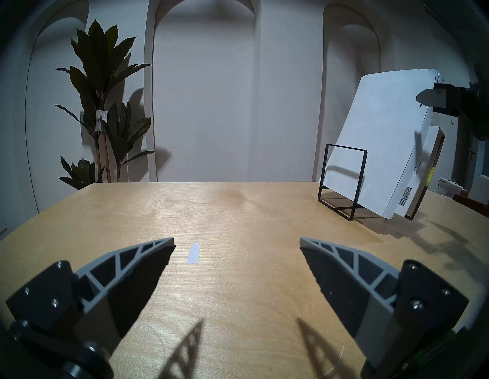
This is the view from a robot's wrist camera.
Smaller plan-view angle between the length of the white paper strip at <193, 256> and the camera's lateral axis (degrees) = 87
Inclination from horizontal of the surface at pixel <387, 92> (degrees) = 72
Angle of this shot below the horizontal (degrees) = 18
